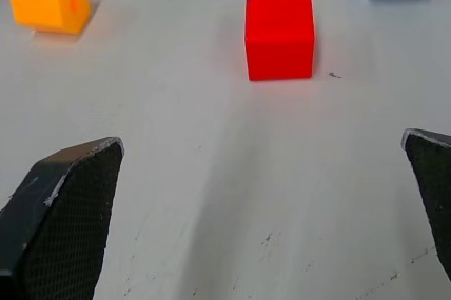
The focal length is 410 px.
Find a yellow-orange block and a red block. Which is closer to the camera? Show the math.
Yellow-orange block: pixel (50, 1), depth ≈ 20.7 cm
Red block: pixel (279, 20), depth ≈ 17.7 cm
Comparison: 17.7 < 20.7
Closer to the camera: red block
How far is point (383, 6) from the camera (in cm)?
20.5
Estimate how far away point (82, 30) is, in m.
0.222
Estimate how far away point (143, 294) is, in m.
0.143
